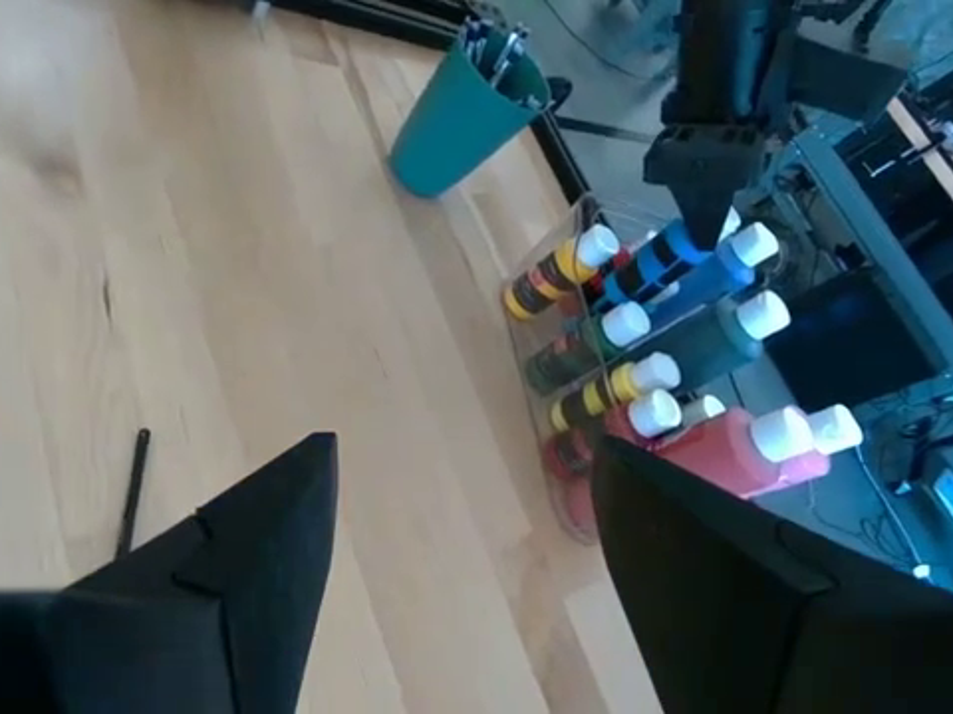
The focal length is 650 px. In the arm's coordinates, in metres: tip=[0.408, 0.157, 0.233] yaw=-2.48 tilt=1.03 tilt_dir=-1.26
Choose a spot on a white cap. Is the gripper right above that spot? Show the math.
White cap: pixel (761, 314)
Spot straight below the gripper: (155, 650)
Gap right in the picture ≈ 0.316 m
Gap up in the picture ≈ 0.214 m
Picture right, in the arm's axes = (cos(yaw), sin(yaw)) = (cos(-2.48), sin(-2.48)) = (-0.789, -0.614)
Picture up, in the arm's axes = (-sin(yaw), cos(yaw)) = (0.614, -0.789)
Move = gap right × picture right + gap up × picture up = 0.316 × (-0.789, -0.614) + 0.214 × (0.614, -0.789) = (-0.118, -0.363) m
Target = tip + move = (0.408, 0.157) + (-0.118, -0.363) = (0.290, -0.206) m
Distance to move = √((-0.118)² + (-0.363)²) = 0.382 m
Lined up (within 0.02 m)? 0.382 ≥ 0.02, so no
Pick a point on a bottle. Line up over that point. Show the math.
Bottle: pixel (566, 266)
Spot straight below the gripper: (155, 650)
Gap right in the picture ≈ 0.230 m
Gap up in the picture ≈ 0.279 m
Picture right, in the arm's axes = (cos(yaw), sin(yaw)) = (cos(-2.48), sin(-2.48)) = (-0.789, -0.614)
Picture up, in the arm's axes = (-sin(yaw), cos(yaw)) = (0.614, -0.789)
Move = gap right × picture right + gap up × picture up = 0.230 × (-0.789, -0.614) + 0.279 × (0.614, -0.789) = (-0.010, -0.361) m
Target = tip + move = (0.408, 0.157) + (-0.010, -0.361) = (0.398, -0.204) m
Distance to move = √((-0.010)² + (-0.361)²) = 0.361 m
Lined up before moving (within 0.02 m)? 0.361 ≥ 0.02, so no
